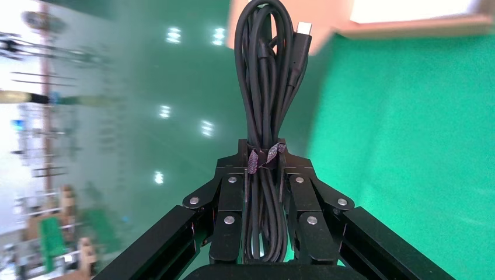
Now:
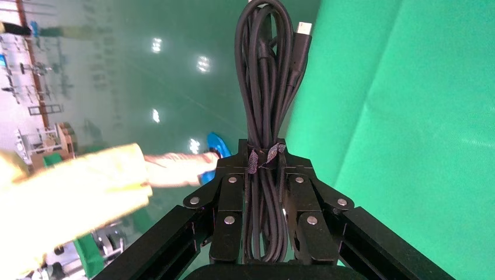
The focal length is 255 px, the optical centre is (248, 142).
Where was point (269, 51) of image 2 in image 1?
on the gripper
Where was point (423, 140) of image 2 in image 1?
[425, 218]
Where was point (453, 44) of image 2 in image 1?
[436, 136]
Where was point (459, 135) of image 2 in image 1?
[457, 214]
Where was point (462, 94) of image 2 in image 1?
[452, 178]
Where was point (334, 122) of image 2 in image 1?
hidden
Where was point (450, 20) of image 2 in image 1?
[430, 117]
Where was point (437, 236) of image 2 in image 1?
out of view
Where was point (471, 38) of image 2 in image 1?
[450, 132]
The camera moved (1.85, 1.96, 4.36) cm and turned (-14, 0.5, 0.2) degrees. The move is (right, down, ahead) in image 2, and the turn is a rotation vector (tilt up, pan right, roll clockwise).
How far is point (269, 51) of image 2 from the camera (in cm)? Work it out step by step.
Match in image 1: it moves with the camera, so can't triangulate
Depth by eye ≈ 13.8 cm
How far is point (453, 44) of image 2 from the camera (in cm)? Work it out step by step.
Match in image 1: (436, 136)
Lens distortion: small
Without the rotation = (436, 136) rotated by (14, -0.5, -0.2) degrees = (439, 72)
Parallax in y = 72 - 44 = 28 px
Pixels from centre = 72 - 142 = -70 px
Depth = (focal length · move down - pixels from centre · move ahead) / parallax = (255 · 1.96 - (-70) · 4.36) / 28 = (499.8 - (-305.2)) / 28 = 805 / 28 = 28.8 cm
